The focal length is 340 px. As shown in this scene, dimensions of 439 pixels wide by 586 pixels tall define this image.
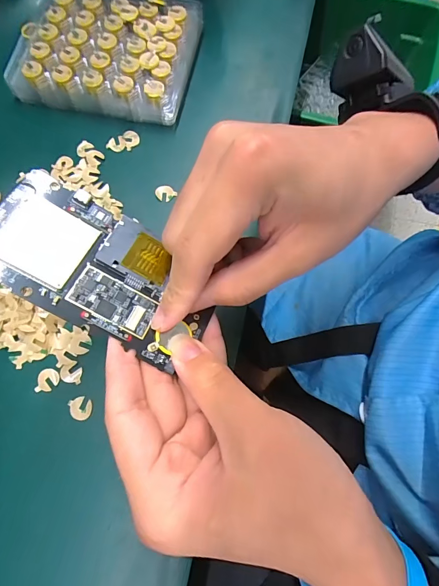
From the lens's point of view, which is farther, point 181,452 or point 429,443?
point 429,443

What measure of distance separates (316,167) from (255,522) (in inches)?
5.74

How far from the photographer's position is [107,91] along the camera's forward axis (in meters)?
0.334

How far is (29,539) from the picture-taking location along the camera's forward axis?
9.42 inches

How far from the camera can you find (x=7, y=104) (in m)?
0.356

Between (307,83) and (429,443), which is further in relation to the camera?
(307,83)

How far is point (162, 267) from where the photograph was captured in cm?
19.2

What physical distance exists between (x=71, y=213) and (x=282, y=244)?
115 millimetres

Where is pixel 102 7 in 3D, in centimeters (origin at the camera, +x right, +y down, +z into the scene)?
(-12.3, -29.9, 35.9)

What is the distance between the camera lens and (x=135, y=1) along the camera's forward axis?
36.5 cm

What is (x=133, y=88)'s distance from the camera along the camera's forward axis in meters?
0.332

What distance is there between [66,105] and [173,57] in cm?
11.9

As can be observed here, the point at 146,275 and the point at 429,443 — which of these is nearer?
the point at 146,275

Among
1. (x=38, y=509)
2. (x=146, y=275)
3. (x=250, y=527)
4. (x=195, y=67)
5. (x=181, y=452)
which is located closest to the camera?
(x=250, y=527)

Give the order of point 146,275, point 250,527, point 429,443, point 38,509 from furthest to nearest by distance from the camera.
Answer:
1. point 429,443
2. point 38,509
3. point 146,275
4. point 250,527

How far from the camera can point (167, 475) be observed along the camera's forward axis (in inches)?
5.65

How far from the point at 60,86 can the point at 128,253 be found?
258mm

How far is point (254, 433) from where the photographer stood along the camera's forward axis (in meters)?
0.141

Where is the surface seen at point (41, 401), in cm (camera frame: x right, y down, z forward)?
(-14.3, 8.7, 27.1)

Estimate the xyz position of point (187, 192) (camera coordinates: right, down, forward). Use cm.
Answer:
(-1.6, -4.8, 16.4)

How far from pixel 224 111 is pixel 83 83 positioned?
14.4 centimetres

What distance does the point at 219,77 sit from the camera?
14.59 inches

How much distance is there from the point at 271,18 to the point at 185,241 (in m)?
0.447
